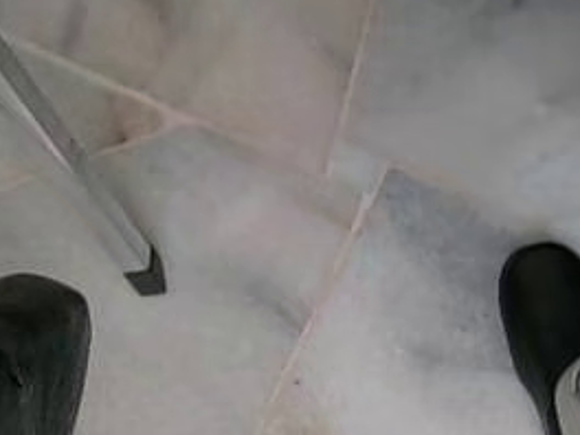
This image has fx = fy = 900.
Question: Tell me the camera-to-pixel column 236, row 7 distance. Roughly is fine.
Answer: 65cm

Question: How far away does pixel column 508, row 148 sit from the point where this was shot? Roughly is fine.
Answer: 63cm

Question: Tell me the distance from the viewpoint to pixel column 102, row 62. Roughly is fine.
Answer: 67cm

